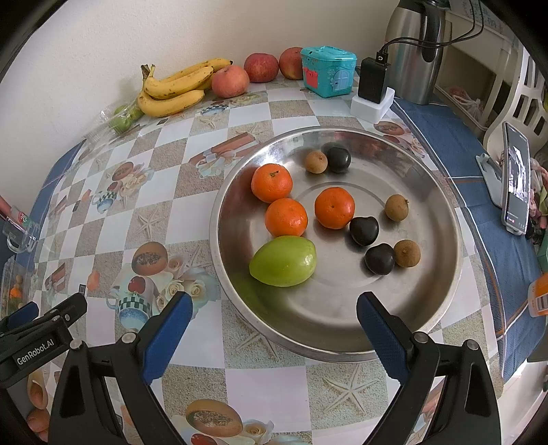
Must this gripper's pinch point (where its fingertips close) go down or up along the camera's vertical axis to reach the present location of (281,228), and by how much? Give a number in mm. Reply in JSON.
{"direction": "up", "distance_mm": 42}

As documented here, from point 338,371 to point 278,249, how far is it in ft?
0.36

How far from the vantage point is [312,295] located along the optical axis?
0.17 meters

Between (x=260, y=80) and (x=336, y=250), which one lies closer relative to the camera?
(x=336, y=250)

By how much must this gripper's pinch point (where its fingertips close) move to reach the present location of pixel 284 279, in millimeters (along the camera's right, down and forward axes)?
(7, -4, 23)

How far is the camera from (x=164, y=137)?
0.30 meters

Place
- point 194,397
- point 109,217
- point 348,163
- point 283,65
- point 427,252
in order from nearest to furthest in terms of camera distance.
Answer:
1. point 194,397
2. point 427,252
3. point 348,163
4. point 109,217
5. point 283,65

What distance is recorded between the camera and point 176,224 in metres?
0.22

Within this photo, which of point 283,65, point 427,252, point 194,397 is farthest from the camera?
point 283,65

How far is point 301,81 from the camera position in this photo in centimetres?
34.6

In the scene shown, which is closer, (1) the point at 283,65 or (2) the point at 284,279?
(2) the point at 284,279

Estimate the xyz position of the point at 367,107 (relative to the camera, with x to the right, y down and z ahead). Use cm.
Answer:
(14.1, -19.0, 24.6)

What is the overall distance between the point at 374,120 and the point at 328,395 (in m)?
0.35

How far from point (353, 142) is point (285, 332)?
0.21 metres

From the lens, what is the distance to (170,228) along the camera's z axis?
0.22 meters

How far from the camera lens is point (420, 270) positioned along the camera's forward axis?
15.9cm

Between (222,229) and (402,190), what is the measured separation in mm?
194

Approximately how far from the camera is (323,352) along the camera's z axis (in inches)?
4.66

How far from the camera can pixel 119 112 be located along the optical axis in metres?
0.37

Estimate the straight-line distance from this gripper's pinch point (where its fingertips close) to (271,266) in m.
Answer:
0.03

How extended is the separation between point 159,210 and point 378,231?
0.813ft

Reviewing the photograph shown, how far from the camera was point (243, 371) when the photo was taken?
0.475 feet

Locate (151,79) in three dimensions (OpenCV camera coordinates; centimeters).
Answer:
(-26.1, -33.5, 30.1)

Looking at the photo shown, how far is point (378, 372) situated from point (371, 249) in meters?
0.11

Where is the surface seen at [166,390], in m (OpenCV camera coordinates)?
(-0.099, 0.145, 0.137)

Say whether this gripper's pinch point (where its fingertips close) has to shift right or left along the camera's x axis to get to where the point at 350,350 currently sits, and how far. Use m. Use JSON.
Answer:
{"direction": "right", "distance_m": 0.051}

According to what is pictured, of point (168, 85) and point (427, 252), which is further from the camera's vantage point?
point (168, 85)
